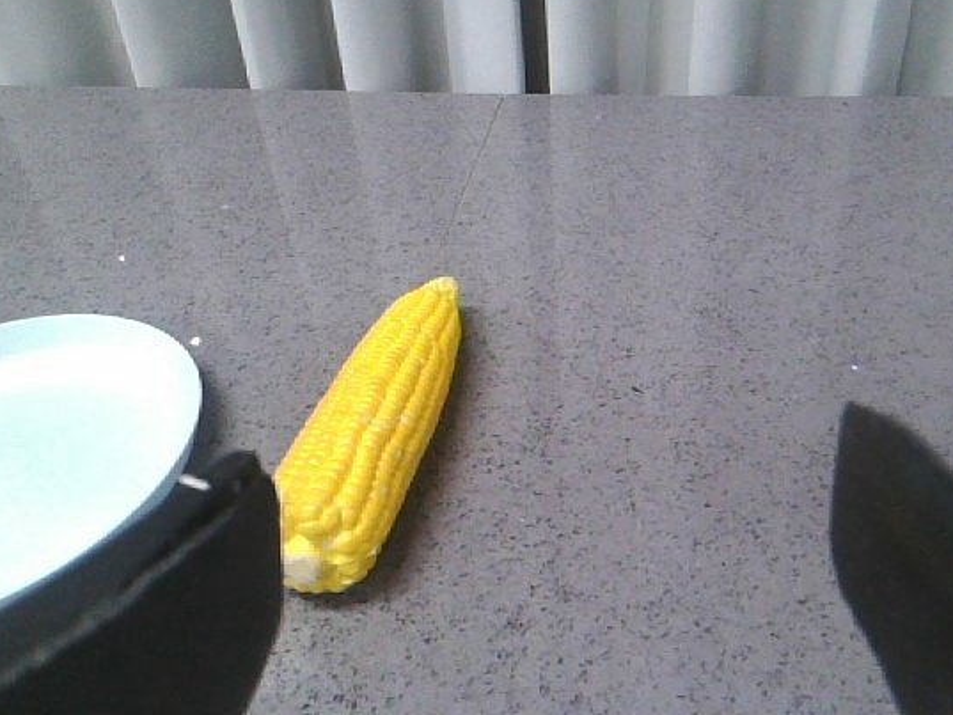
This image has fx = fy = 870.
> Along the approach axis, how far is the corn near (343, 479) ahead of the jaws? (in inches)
Estimated 6.7 in.
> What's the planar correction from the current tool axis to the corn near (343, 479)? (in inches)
The gripper should go 3.0 in to the left and 4.4 in down.
